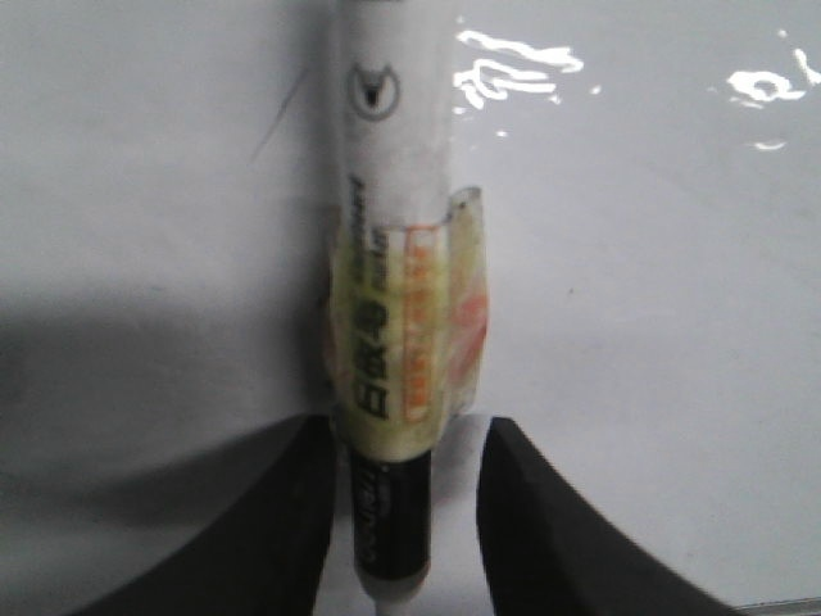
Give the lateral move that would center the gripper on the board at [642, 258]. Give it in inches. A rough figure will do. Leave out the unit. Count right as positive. 2
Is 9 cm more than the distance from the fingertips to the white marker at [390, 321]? Yes
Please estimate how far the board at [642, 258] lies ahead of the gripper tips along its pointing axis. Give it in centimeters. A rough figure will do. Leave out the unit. 2
